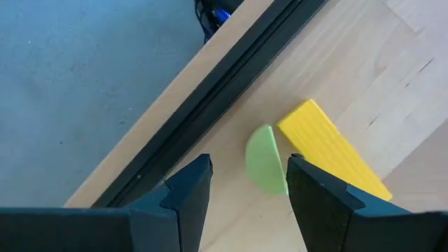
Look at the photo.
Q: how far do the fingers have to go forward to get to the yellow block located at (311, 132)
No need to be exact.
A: 25 millimetres more.
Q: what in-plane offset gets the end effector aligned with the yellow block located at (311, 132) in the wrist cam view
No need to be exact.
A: Approximately 39 millimetres right and 9 millimetres up.
